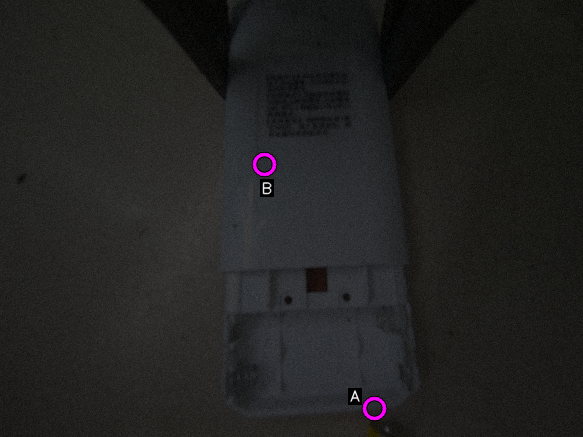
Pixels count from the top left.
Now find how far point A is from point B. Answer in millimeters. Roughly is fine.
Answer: Roughly 70 millimetres
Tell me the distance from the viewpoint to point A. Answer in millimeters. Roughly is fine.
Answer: Roughly 63 millimetres
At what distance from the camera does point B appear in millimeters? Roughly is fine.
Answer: Roughly 72 millimetres
